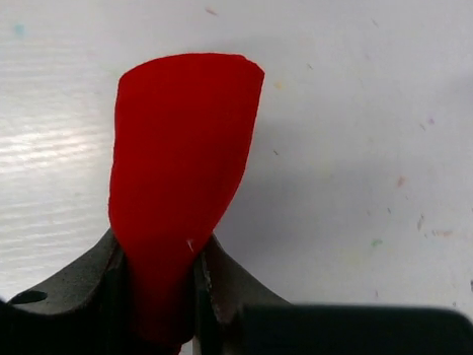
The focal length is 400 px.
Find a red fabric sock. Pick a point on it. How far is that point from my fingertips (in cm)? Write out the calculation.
Where the fingertips would meet: at (167, 225), depth ≈ 14.9 cm
Red fabric sock: at (185, 112), depth ≈ 11.3 cm
Forward = object depth - fingertip depth = 11.3 - 14.9 = -3.6 cm
Right of the fingertips ≈ 0.7 cm
Down from the fingertips ≈ -3.6 cm
Distance = √(forward² + right² + down²) = √((-3.6)² + 0.7² + (-3.6)²) = 5.1 cm
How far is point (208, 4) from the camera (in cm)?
22.0
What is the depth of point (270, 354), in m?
0.031
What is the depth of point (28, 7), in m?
0.209
